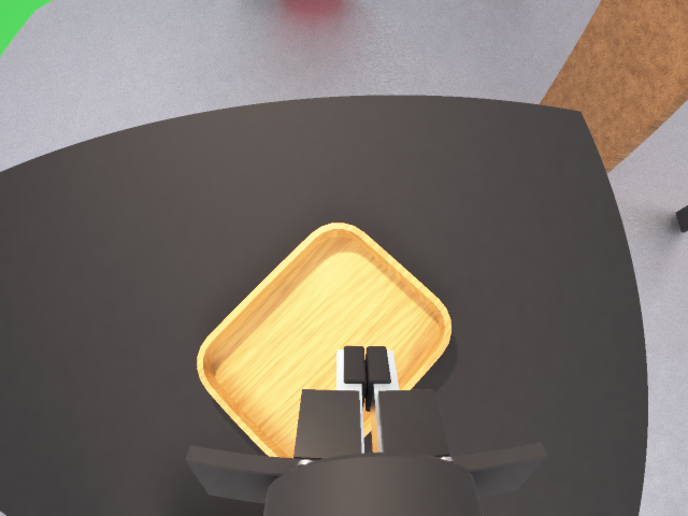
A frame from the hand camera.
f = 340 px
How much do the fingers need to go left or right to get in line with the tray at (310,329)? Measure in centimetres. left by 3.7 cm
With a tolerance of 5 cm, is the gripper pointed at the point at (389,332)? no
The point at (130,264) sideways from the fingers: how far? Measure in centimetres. left by 23.5 cm
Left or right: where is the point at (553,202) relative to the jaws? right
